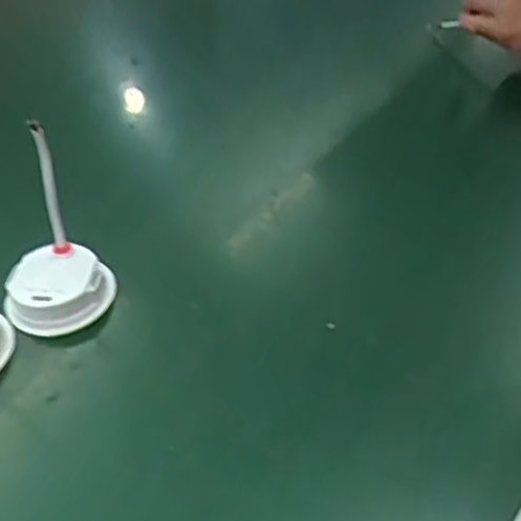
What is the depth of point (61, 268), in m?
0.410
